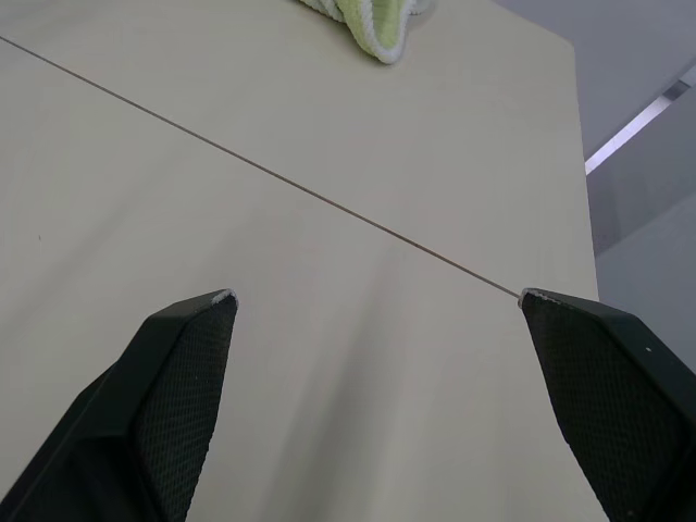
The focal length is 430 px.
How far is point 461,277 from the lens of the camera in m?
0.261

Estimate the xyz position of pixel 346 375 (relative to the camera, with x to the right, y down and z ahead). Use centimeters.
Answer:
(-0.2, 5.3, 20.2)

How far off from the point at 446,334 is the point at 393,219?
0.081 meters

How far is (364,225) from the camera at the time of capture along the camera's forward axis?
260mm

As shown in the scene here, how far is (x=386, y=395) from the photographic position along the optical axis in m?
0.202

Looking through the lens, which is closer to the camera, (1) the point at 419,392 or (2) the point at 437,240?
(1) the point at 419,392

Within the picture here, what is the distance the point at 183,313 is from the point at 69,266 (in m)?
0.148

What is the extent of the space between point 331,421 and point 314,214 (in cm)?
11.9

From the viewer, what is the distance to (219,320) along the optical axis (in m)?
0.090

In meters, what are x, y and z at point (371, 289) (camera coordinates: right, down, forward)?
(0.012, 0.015, 0.235)

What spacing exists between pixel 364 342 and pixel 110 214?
14.1 cm

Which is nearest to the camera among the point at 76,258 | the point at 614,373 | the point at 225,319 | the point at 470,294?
the point at 614,373

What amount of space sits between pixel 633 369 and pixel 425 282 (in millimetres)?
187

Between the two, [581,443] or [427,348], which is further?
[427,348]

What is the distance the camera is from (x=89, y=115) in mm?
239

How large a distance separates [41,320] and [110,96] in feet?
0.488

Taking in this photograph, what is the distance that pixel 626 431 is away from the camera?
6.5 cm

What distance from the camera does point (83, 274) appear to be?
18.8cm

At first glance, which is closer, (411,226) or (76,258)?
(76,258)

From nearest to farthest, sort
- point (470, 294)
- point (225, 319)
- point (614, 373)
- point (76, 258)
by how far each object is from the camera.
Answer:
point (614, 373) < point (225, 319) < point (76, 258) < point (470, 294)

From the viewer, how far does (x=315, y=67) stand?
0.337m

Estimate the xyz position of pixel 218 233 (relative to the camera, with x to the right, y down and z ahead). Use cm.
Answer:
(-6.9, -1.6, 22.4)

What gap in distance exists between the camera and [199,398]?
0.076 metres
